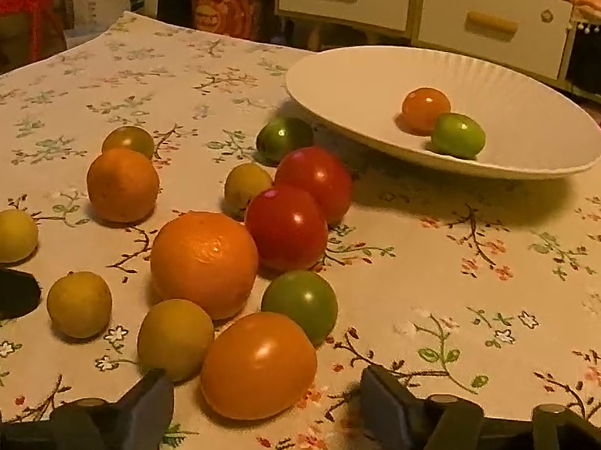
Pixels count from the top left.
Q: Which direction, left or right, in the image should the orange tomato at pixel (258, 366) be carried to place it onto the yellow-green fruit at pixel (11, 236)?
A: left
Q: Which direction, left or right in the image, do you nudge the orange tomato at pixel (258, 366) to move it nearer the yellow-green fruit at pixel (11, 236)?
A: left
